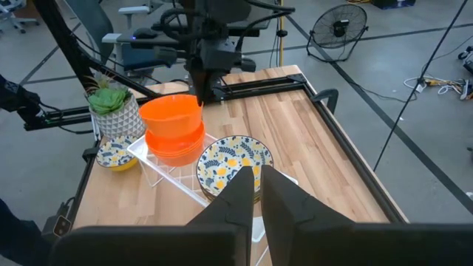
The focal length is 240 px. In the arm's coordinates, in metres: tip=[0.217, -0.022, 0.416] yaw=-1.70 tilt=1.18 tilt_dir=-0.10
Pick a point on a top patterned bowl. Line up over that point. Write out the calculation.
Top patterned bowl: pixel (237, 151)
Where the gripper would land: below the image
Offset right in the image ≈ -0.021 m
Offset up in the image ≈ 0.227 m
Image right, in the arm's axes = (cos(yaw), sin(yaw)) = (cos(-1.70), sin(-1.70)) = (-0.129, -0.992)
Image up, in the arm's axes = (-sin(yaw), cos(yaw)) = (0.992, -0.129)
Move = offset right * image right + offset up * image up = -0.021 * (-0.129, -0.992) + 0.227 * (0.992, -0.129) = (0.228, -0.008) m
Target = tip + move = (0.217, -0.022) + (0.228, -0.008) = (0.445, -0.030) m
Distance to move = sqrt(0.228^2 + (-0.008)^2) = 0.228 m
Already lined up (within 0.02 m)? 0.228 >= 0.02, so no
